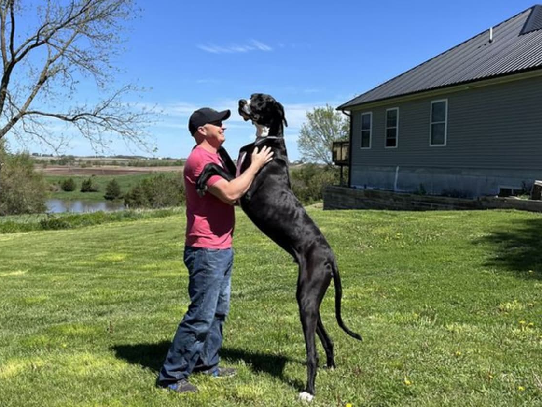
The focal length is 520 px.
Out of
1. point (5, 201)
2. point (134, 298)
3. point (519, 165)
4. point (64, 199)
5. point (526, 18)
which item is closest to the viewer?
point (134, 298)

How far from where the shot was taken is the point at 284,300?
21.5 feet

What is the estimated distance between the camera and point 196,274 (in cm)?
349

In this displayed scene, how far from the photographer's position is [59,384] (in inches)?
151

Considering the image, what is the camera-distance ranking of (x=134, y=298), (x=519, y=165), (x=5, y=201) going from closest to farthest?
1. (x=134, y=298)
2. (x=519, y=165)
3. (x=5, y=201)

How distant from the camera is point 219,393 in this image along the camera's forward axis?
11.8 feet

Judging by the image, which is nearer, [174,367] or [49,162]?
[174,367]

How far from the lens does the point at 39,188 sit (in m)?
46.8

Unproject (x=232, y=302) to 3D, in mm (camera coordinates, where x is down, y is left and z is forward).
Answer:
(1247, 486, 6587)

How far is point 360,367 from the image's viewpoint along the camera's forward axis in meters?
4.02

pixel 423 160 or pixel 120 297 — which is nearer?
pixel 120 297

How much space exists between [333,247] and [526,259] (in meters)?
3.71

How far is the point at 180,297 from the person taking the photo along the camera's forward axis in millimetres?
7213

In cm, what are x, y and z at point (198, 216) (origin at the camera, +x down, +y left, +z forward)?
(9, 49, 349)

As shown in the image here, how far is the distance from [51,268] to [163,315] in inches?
223

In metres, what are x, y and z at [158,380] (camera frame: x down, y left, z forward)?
(1.25, 0.80, 3.72)

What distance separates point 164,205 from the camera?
1959 inches

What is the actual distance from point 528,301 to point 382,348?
2.40 m

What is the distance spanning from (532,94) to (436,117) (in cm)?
448

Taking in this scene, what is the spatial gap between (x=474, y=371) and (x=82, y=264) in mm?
9050

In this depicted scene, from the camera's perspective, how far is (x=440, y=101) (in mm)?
19000

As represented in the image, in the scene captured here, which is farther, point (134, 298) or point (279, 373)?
point (134, 298)

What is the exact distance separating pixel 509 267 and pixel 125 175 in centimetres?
6344
